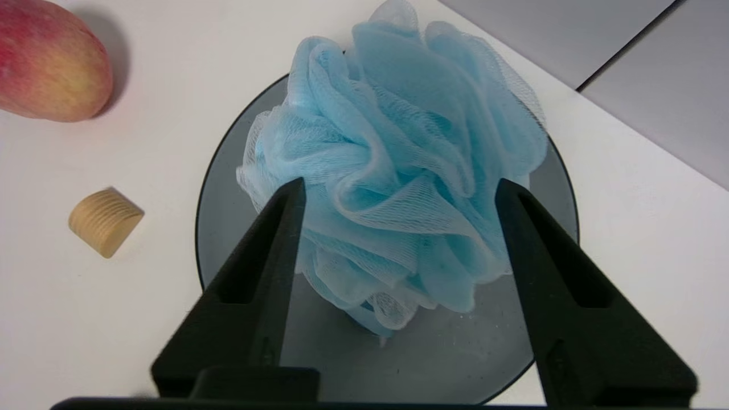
Who's farther from the camera here, the point at (197, 348) or the plate at (456, 352)?
(a) the point at (197, 348)
(b) the plate at (456, 352)
(b) the plate at (456, 352)
Report the depth value at the point at (81, 252).
(a) 25.4 centimeters
(b) 13.3 centimeters
(a) 25.4 centimeters
Is it more than 50 centimeters from the camera to the point at (118, 126)?
(a) Yes
(b) No
(b) No
Estimate depth: the point at (233, 234).
(a) 16.2 centimeters
(b) 24.2 centimeters
(c) 36.2 centimeters
(d) 54.3 centimeters
(b) 24.2 centimeters
If I'm looking through this camera, how far away is the point at (7, 216)?
(a) 6.9 centimeters
(b) 25.7 centimeters
(c) 13.3 centimeters
(d) 3.6 centimeters
(b) 25.7 centimeters
Along the viewing direction, how far away is the point at (455, 21)?
(a) 49.6 centimeters
(b) 28.6 centimeters
(b) 28.6 centimeters
What is the depth value of the point at (177, 279)?
(a) 12.2 centimeters
(b) 106.9 centimeters
(c) 51.9 centimeters
(d) 25.2 centimeters
(d) 25.2 centimeters
